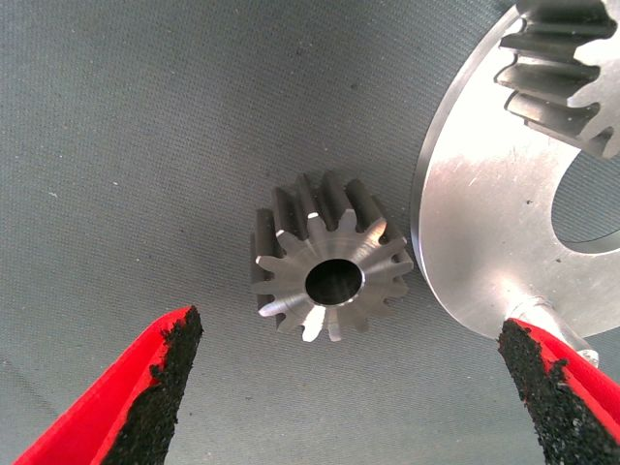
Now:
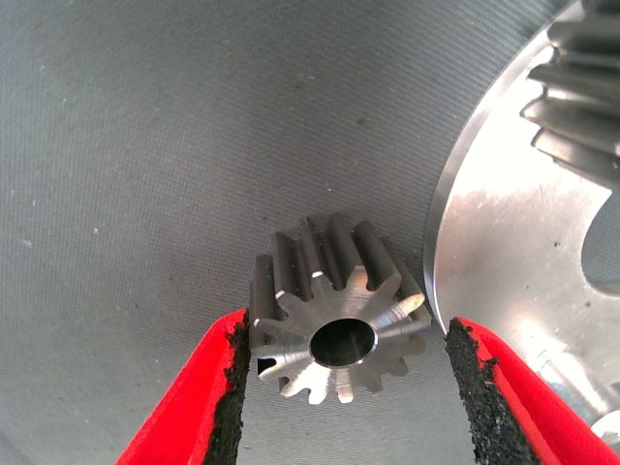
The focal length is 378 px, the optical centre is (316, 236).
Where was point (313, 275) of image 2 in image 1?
[309, 216]
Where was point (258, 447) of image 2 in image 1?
[258, 397]
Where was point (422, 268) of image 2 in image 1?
[409, 226]
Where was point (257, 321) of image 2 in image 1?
[259, 258]
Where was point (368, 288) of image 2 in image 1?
[357, 230]
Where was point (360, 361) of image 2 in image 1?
[350, 301]
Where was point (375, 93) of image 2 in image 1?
[366, 60]
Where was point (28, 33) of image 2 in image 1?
[61, 0]
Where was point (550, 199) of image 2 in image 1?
[522, 158]
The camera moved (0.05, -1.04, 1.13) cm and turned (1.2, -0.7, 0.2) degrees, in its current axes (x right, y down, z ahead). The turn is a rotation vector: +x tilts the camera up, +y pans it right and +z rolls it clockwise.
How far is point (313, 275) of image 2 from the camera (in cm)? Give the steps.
Same point in image 1: (309, 216)
Lens distortion: small
With the camera's turn undone = (309, 216) rotated by (-1.2, 0.7, -0.2) degrees = (314, 224)
Disparity in y = 224 − 275 = -51 px
Pixels from centre = 224 − 236 = -12 px
Depth = (focal length × move down − pixels from centre × move ahead) / disparity = (378 × (-1.04) − (-12) × 1.13) / (-51) = (-393.12 − (-13.56)) / (-51) = -379.56 / (-51) = 7.4 cm
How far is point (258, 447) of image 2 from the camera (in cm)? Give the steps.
Same point in image 1: (258, 397)
Lens distortion: small
With the camera's turn undone = (258, 397) rotated by (-1.2, 0.7, -0.2) degrees = (263, 406)
Disparity in y = 406 − 447 = -41 px
Pixels from centre = 406 − 236 = 170 px
Depth = (focal length × move down − pixels from centre × move ahead) / disparity = (378 × (-1.04) − 170 × 1.13) / (-41) = (-393.12 − 192.1) / (-41) = -585.22 / (-41) = 14.3 cm
